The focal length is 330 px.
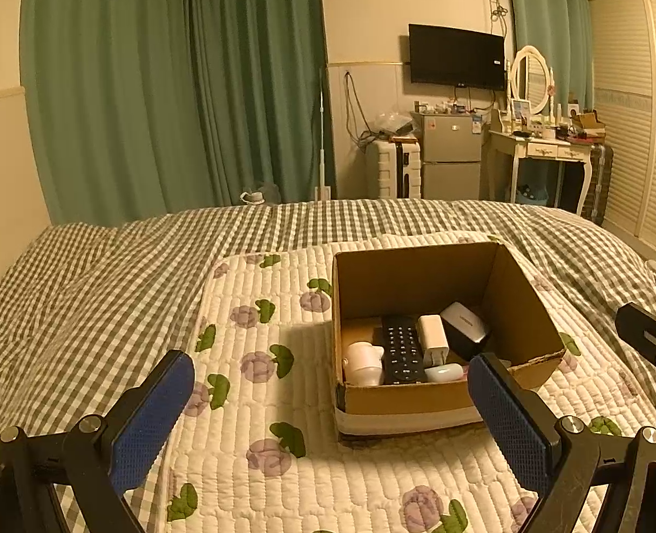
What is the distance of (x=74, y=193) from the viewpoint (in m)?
0.917

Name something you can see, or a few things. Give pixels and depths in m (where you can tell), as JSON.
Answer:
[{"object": "white charger", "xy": [432, 338], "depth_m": 0.350}, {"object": "black remote", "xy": [400, 349], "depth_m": 0.355}, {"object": "grey checked bedspread", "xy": [72, 278]}, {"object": "mat", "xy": [343, 494], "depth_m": 0.243}, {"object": "pale blue case", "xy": [443, 371], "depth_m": 0.317}, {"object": "open cardboard box", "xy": [521, 298], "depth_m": 0.330}]

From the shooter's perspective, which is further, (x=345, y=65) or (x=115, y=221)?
(x=345, y=65)

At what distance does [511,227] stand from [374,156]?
4.755ft

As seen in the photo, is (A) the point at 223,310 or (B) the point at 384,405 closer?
(B) the point at 384,405

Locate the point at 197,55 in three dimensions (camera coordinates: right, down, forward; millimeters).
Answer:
(-906, -1452, 1826)

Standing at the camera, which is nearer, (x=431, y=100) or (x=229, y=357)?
(x=229, y=357)

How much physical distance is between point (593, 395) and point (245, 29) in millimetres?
2537

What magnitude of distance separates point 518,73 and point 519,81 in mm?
64

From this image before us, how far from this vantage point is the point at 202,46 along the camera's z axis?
1.813m

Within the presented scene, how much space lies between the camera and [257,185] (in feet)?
7.710

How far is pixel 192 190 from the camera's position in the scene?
194.8 cm

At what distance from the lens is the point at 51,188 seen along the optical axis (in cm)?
73.6

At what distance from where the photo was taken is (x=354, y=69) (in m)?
1.962

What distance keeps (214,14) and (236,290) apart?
2.310 meters

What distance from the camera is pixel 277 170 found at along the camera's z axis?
2.308m

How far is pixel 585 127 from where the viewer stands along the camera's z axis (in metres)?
1.725

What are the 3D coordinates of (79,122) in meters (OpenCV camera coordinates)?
(-0.925, -0.529, 0.890)
